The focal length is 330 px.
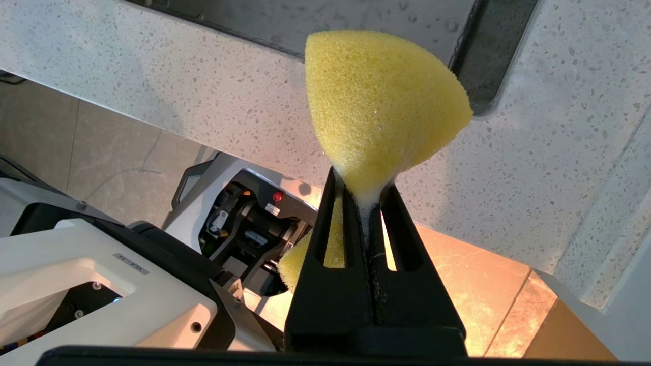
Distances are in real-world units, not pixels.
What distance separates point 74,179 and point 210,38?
1533 millimetres

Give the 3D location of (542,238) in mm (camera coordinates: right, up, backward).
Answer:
(186, -46, -278)

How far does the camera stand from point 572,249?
0.268 m

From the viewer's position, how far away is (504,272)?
1.189 metres

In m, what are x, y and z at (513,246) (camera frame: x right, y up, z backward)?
(0.164, -0.054, -0.283)

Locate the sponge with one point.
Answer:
(379, 101)

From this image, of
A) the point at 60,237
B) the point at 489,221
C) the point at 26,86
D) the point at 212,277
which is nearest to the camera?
the point at 489,221

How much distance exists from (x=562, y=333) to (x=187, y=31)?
1.428 m

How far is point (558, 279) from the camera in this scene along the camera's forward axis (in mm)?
273

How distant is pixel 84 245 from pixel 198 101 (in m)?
0.198

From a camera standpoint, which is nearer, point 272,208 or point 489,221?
point 489,221

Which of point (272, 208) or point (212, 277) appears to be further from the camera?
point (272, 208)

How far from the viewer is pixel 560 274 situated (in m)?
0.274

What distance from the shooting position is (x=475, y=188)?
0.278 m

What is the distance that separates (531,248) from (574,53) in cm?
16.0

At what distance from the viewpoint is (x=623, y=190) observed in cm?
24.1

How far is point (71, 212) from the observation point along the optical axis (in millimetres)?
387

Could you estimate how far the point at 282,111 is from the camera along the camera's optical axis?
11.51 inches
